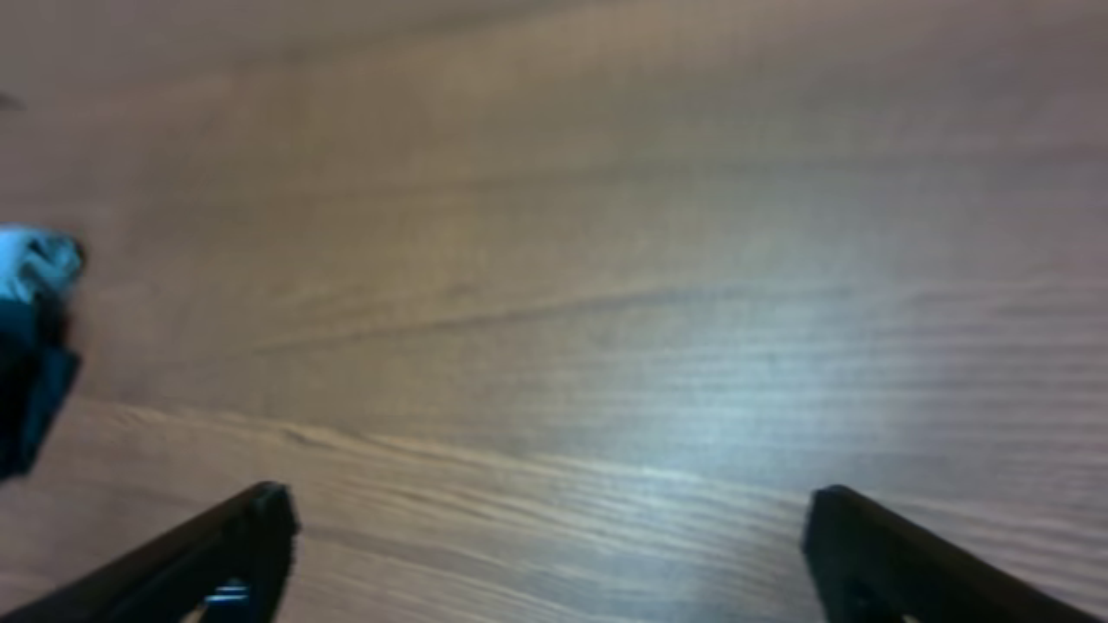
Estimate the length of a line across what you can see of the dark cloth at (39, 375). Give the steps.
Physical span ≈ 14.8 cm
Edge pixels: (39, 305), (39, 449)
Span in pixels = 449 − 305 = 144 px
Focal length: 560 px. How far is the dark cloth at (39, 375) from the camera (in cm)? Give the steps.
Distance from the camera = focal length × physical span ÷ span in pixels = 560 × 14.8 ÷ 144 = 57.6 cm
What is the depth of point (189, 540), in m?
0.070
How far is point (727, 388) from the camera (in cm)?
35.3
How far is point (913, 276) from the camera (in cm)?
33.3
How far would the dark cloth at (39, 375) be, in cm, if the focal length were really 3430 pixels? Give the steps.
Distance from the camera = focal length × physical span ÷ span in pixels = 3430 × 14.8 ÷ 144 = 352.5 cm
